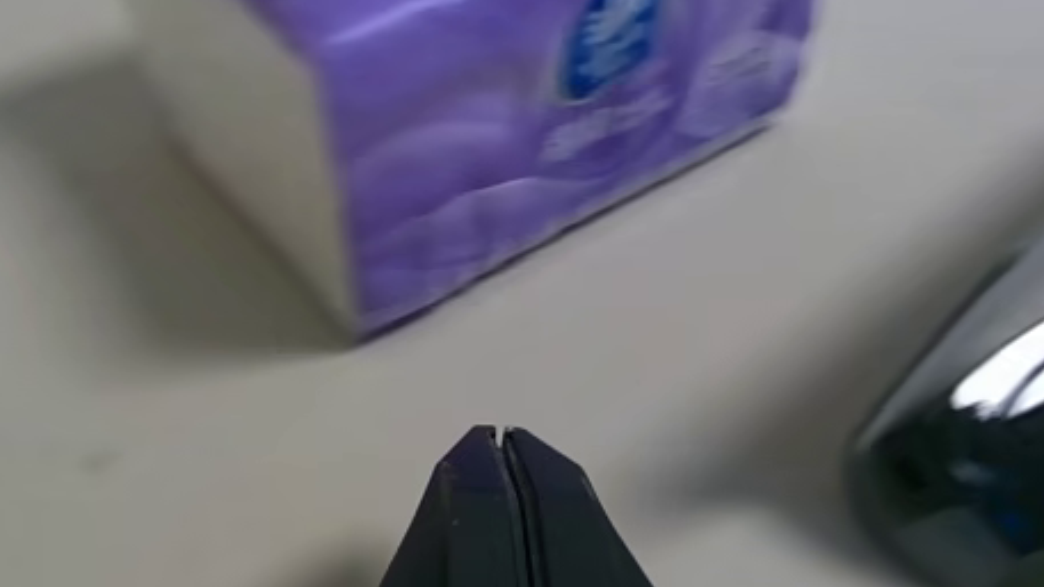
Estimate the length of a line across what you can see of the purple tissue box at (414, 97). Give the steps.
Physical size: about 13.7 cm
Edges: (163, 97), (786, 97)
Size in the image = 786 - 163 = 623 px
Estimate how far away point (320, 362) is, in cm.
17.4
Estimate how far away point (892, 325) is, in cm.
16.9
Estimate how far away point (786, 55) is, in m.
0.191
